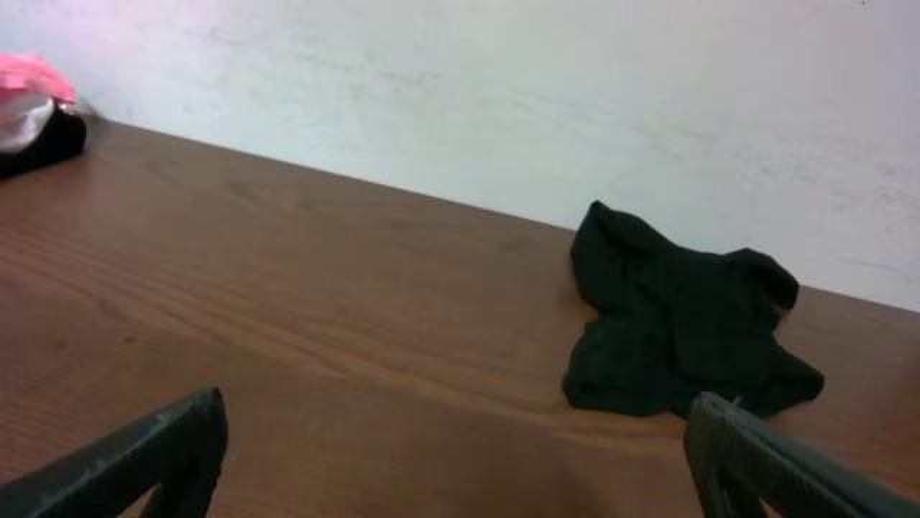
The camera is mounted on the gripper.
Find the distance between the black garment seen at [676, 343] and the camera. No need to be exact. 385 millimeters
lateral offset of the black garment seen at [676, 343] from the gripper fingers? No need to be exact. 181 millimeters to the right
